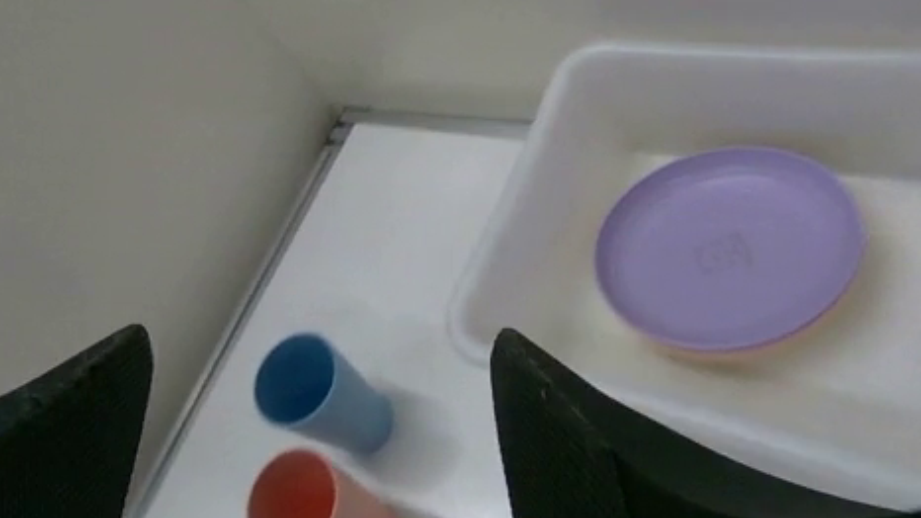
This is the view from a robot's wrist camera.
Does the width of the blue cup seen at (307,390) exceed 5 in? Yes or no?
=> no
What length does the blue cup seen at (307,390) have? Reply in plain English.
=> 5.3 in, roughly.
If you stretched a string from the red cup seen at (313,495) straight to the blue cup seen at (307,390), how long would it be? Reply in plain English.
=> approx 3.7 in
